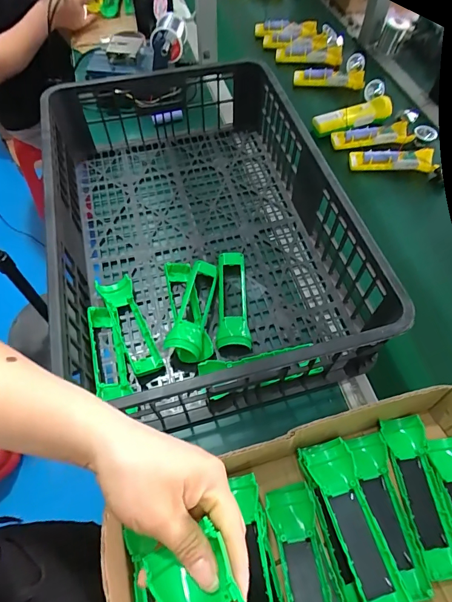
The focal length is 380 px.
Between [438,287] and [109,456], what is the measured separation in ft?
2.56

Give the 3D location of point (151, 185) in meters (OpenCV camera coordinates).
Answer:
(-0.140, -0.217, 0.706)

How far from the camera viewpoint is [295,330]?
55.1 centimetres

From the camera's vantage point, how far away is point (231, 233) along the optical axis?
0.64 metres

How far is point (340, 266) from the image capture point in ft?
1.83

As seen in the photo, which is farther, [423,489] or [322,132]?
[322,132]

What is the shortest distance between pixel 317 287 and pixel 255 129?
381mm

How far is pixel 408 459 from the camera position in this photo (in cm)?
45.1

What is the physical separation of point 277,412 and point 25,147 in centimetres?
123.7

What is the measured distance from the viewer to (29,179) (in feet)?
4.78

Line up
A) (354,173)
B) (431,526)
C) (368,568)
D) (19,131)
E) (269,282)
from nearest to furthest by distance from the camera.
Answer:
(368,568)
(431,526)
(269,282)
(354,173)
(19,131)

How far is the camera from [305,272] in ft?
1.98

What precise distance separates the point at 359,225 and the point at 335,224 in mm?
54

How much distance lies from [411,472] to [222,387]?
0.25 metres

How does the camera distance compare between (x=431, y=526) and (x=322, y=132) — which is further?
(x=322, y=132)

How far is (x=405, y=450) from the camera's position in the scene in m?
0.46

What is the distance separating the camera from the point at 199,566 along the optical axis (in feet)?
0.76

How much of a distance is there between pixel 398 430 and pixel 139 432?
358mm

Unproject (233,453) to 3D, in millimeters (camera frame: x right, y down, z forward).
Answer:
(8, 165, 404)

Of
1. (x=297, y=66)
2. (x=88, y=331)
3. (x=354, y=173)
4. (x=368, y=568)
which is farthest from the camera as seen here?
(x=297, y=66)

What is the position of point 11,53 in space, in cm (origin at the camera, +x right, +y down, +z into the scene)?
(-56.1, -64.7, 98.0)

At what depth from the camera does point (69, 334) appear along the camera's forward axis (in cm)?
44.4

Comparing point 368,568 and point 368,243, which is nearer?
point 368,568
